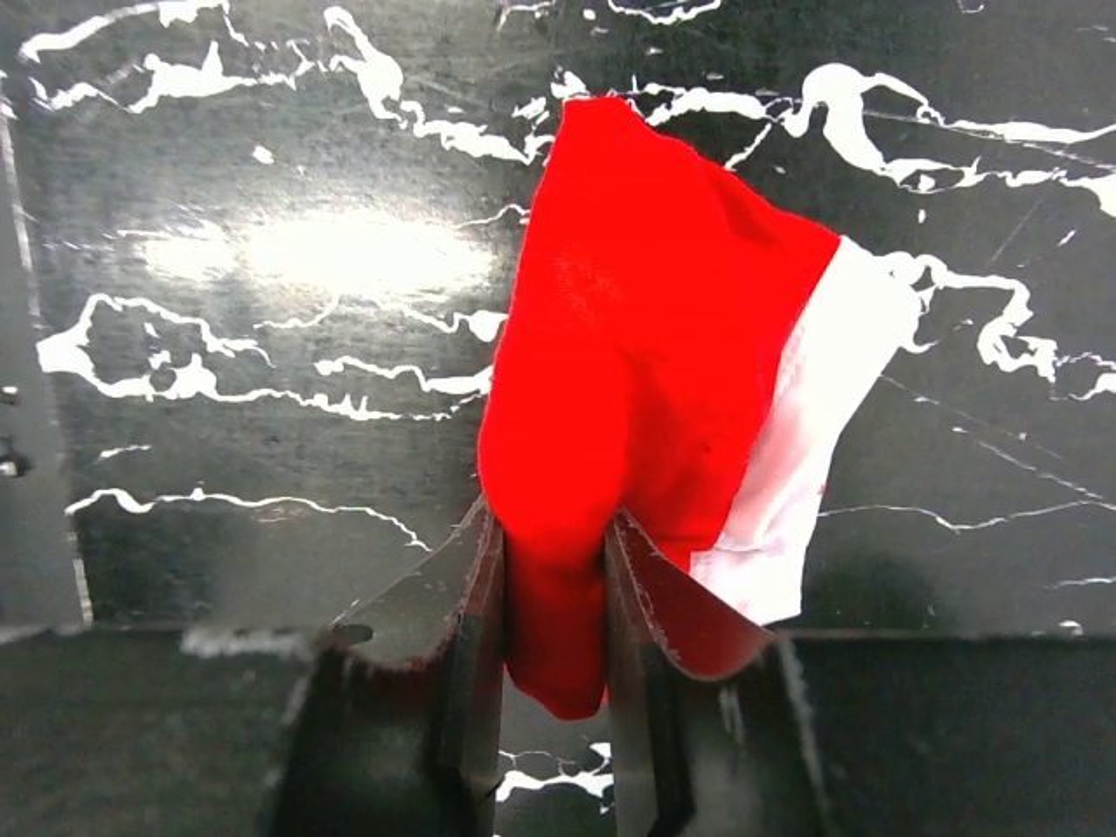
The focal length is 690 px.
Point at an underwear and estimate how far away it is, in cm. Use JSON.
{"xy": [646, 332], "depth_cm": 11.5}
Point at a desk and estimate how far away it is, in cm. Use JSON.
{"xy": [264, 401], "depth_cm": 16.1}
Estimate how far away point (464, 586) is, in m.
0.09
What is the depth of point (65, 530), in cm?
18.4
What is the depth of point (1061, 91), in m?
0.15
